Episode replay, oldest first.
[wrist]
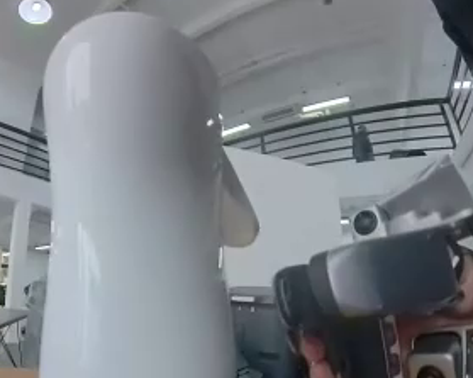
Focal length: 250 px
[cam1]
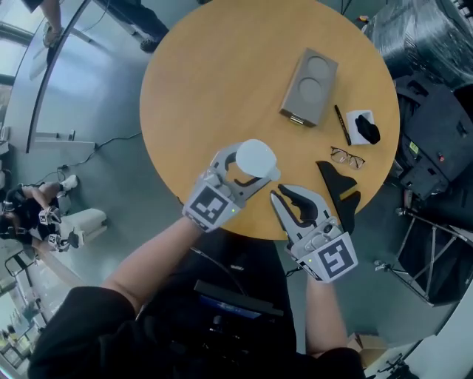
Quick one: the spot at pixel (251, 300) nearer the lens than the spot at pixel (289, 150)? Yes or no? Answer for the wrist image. yes
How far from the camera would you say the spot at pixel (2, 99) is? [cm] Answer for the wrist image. 447cm
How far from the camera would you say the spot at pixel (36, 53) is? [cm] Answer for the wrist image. 541cm
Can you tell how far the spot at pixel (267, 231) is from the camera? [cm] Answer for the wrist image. 329cm
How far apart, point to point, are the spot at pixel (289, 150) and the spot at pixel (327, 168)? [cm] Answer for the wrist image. 118cm
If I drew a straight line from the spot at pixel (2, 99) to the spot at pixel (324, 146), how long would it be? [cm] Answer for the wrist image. 720cm
